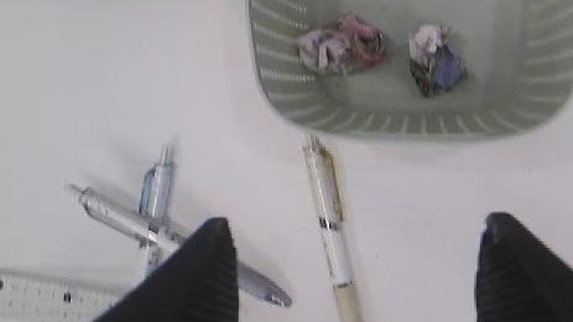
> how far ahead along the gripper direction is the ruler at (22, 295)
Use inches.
8.1
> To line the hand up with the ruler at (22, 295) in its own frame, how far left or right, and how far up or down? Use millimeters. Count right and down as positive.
(-204, 195)
